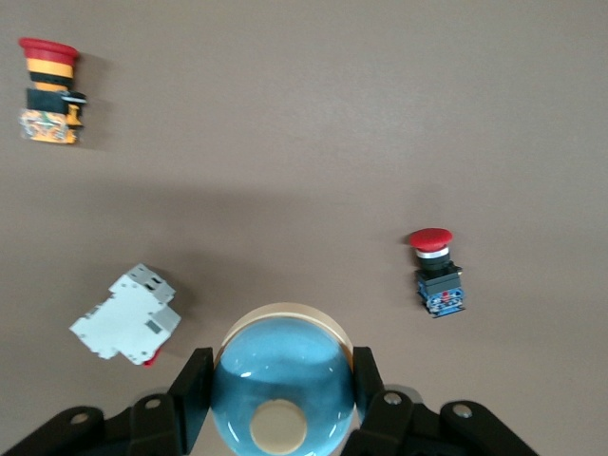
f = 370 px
What distance is the spot at pixel 259,282 from the camera at? -> 35.7 cm
What distance is the spot at pixel 313,403 from the camera at? -> 12.9 cm
What distance is the spot at pixel 363,283 from the camera at? -> 36.3 cm
